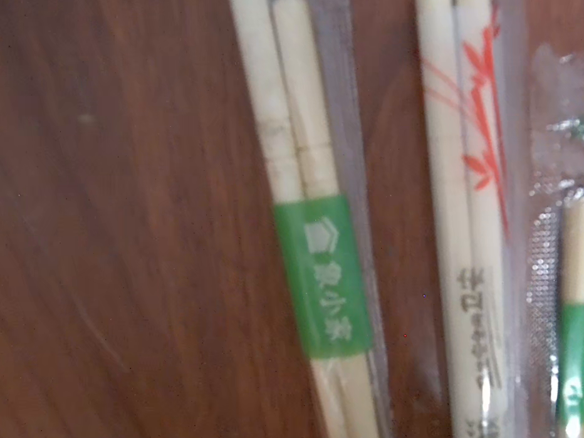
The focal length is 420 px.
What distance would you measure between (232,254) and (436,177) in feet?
0.130

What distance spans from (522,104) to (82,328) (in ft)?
0.290

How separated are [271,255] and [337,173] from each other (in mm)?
19

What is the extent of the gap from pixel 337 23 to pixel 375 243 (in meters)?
0.035

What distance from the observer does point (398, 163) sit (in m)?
0.075

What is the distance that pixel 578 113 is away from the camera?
0.069m

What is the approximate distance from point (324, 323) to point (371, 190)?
25mm

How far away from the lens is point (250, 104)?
7.6 centimetres

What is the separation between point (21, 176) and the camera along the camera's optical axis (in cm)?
8.2

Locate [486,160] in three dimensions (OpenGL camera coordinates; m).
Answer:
(0.035, 0.010, -0.072)

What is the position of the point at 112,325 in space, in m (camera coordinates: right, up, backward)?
(-0.032, -0.019, -0.086)

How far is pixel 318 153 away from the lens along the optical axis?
0.247 ft

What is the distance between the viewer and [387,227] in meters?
0.078

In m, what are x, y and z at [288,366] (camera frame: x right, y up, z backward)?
(0.000, -0.028, -0.084)

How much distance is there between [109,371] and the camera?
3.48 inches

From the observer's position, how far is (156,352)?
0.087 m

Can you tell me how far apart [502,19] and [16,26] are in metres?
0.075

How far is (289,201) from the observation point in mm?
77
